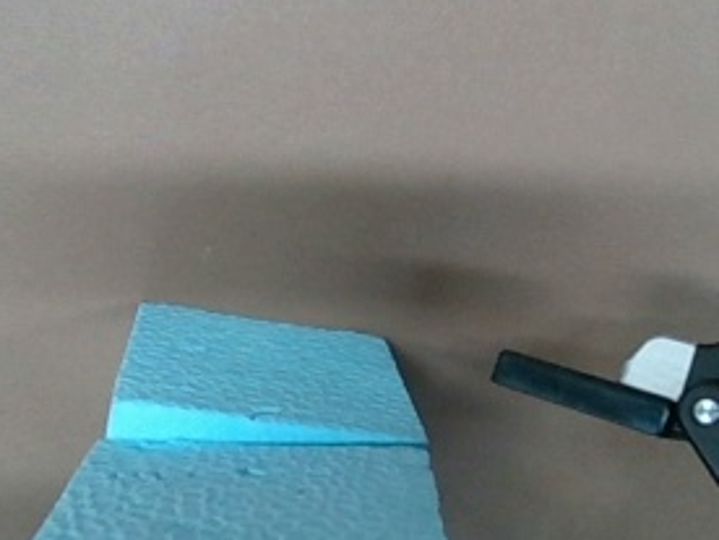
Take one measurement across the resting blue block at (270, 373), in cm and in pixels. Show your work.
Physical span: about 5.8 cm
Edge pixels: (122, 371), (398, 376)
Span in pixels = sqrt((398 - 122)^2 + (376 - 371)^2) = 276 px
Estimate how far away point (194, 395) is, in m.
0.18
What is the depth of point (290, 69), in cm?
22.6
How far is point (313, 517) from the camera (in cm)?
14.1
